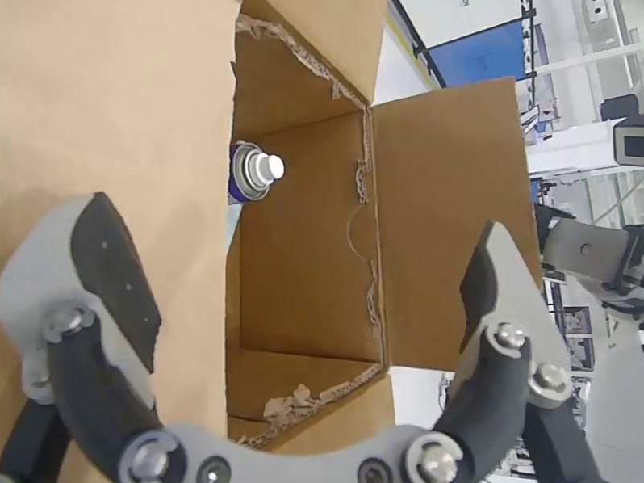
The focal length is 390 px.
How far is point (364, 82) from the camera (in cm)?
33.3
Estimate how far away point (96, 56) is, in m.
0.130
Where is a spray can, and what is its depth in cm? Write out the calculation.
Pixel: (255, 173)
Edges: (255, 201), (257, 146)
Size in pixels = √((257 - 255)² + (201 - 146)²) = 55 px
Actual size ≈ 4.1 cm
Depth = focal length · actual size / size in pixels = 390 · 4.1 / 55 = 29.1 cm
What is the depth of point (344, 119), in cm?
37.0
